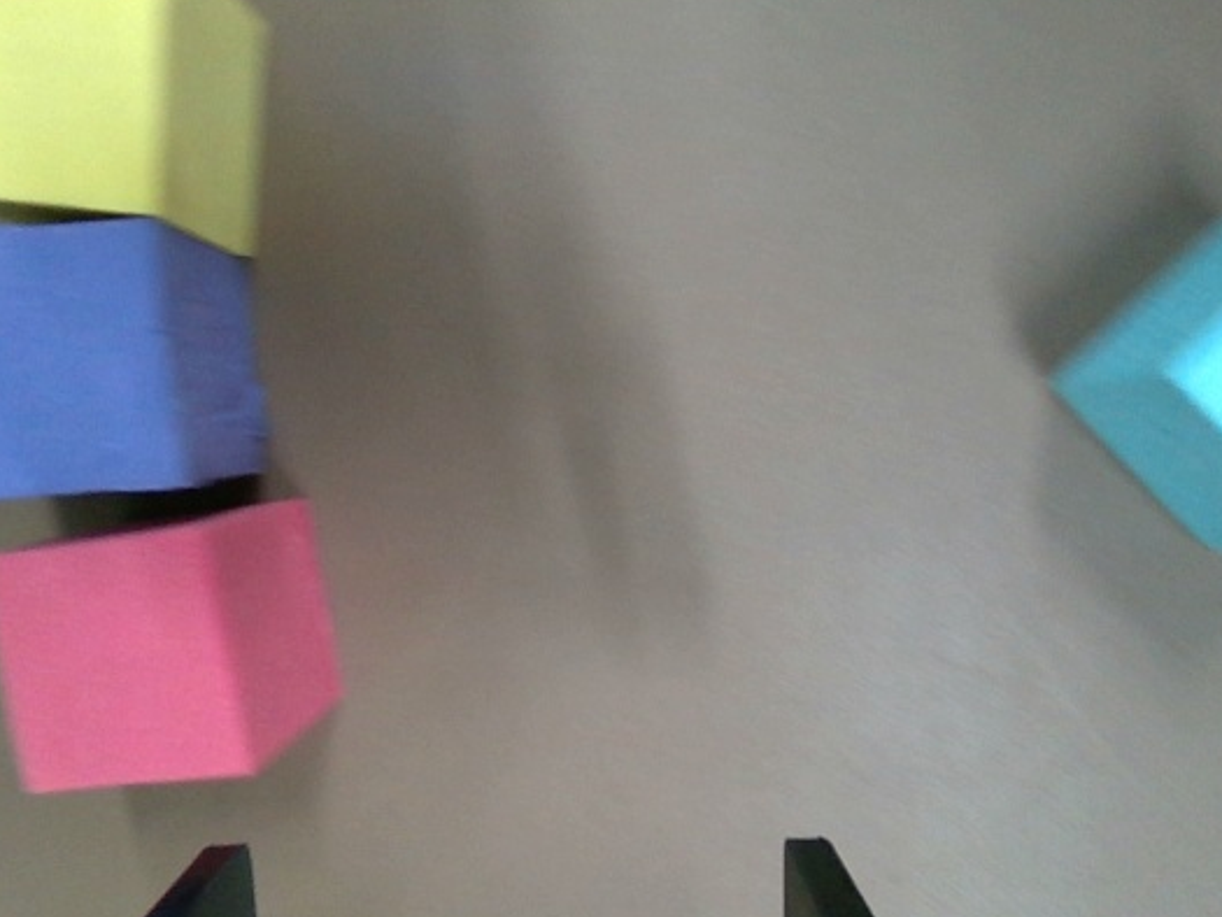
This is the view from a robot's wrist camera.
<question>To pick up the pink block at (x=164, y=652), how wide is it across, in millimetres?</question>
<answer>approximately 57 millimetres</answer>
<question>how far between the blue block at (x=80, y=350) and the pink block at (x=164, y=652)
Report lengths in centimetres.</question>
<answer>approximately 7.1 centimetres</answer>
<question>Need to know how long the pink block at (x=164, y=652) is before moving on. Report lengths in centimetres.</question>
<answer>approximately 8.1 centimetres</answer>
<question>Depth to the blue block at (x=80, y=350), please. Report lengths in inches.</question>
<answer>approximately 7.9 inches</answer>
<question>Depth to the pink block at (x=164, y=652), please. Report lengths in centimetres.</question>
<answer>approximately 20.1 centimetres</answer>
